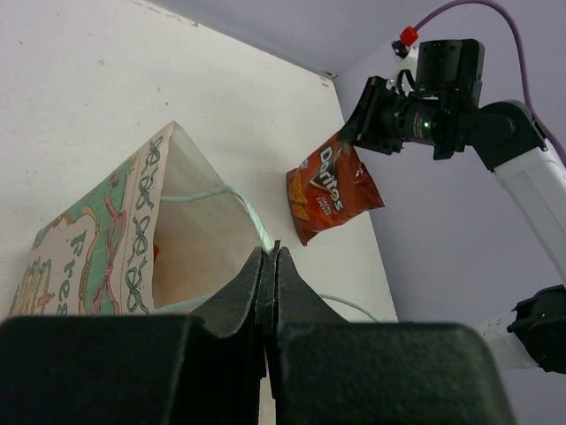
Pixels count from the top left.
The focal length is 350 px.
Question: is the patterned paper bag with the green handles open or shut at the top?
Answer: The patterned paper bag is open at the top.

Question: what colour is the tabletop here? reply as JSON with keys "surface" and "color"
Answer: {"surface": "tabletop", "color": "white"}

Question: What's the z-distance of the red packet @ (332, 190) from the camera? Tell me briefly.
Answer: In camera coordinates, the red packet @ (332, 190) has a depth of 0.613 meters.

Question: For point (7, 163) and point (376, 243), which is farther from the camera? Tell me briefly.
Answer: Out of point (7, 163) and point (376, 243), the one further from the camera is point (376, 243).

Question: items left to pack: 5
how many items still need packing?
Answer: 5 items

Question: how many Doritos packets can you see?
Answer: just one

